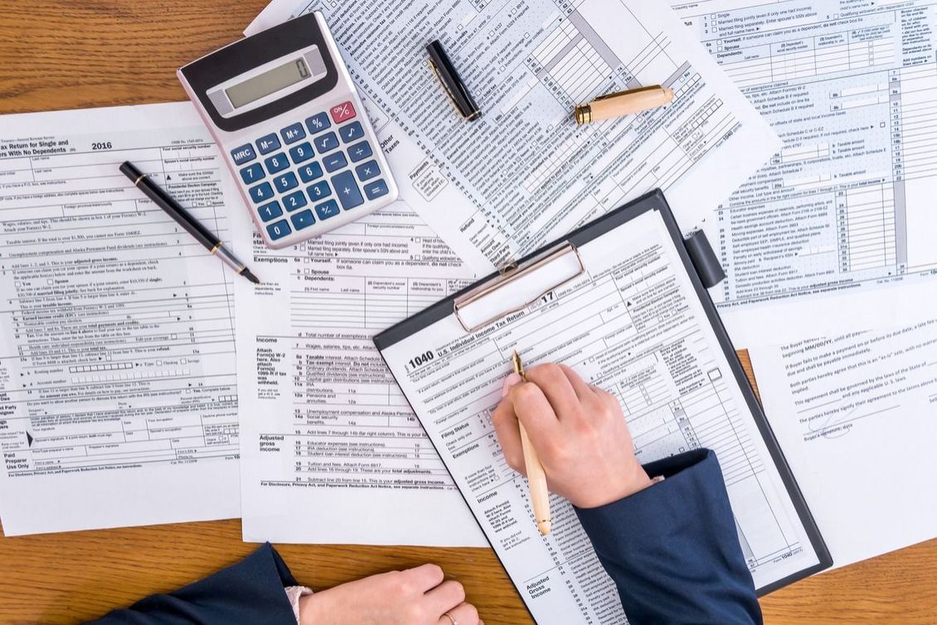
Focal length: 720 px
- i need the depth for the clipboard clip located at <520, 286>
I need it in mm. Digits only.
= 530
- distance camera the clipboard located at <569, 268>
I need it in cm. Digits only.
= 52.8
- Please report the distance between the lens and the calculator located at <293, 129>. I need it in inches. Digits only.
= 19.7
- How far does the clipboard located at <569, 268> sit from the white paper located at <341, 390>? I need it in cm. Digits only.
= 19.7
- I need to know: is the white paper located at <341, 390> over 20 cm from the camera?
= Yes.
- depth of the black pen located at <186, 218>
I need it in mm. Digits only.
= 523
